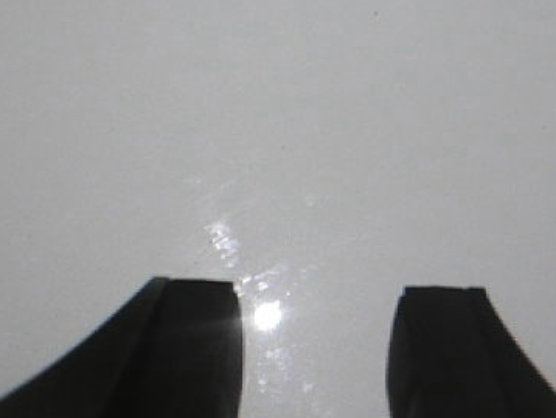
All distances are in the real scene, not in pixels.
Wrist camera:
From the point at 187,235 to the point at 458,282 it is 7 inches.
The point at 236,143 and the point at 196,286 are 18 inches apart.
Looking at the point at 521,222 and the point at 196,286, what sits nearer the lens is the point at 196,286.
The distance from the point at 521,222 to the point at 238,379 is 16 inches.
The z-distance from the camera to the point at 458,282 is 18 inches.
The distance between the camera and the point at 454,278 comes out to 19 inches.
